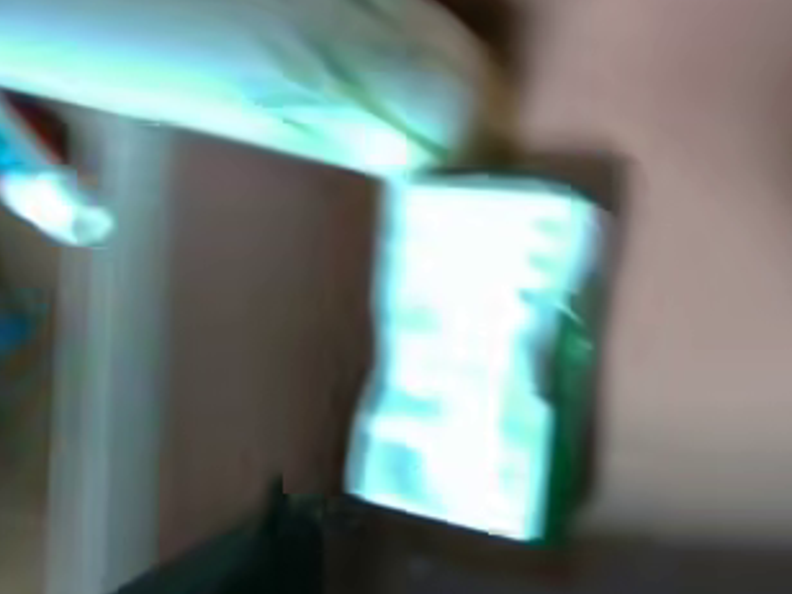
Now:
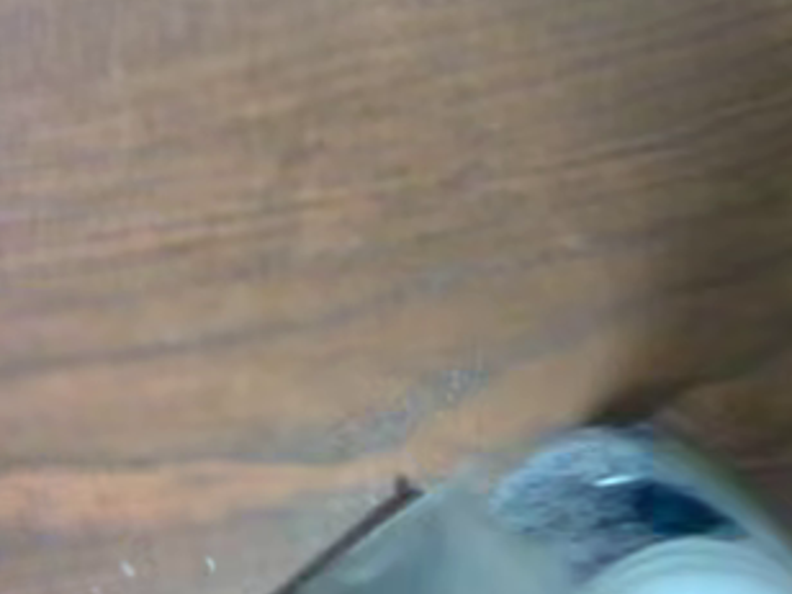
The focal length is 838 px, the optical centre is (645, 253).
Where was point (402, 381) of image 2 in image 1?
out of view
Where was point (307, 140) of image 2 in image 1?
out of view
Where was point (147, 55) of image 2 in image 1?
out of view
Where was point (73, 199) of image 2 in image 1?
out of view
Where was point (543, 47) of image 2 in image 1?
out of view
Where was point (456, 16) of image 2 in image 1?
out of view
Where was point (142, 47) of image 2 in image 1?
out of view
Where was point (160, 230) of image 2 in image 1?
out of view
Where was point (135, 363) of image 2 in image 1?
out of view
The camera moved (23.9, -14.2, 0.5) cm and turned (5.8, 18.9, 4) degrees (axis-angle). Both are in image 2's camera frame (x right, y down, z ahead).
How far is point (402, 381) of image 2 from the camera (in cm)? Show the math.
In image 1: out of view, so can't triangulate
Depth ≈ 22.6 cm
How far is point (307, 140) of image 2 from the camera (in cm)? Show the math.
In image 1: out of view, so can't triangulate
Depth ≈ 23.9 cm
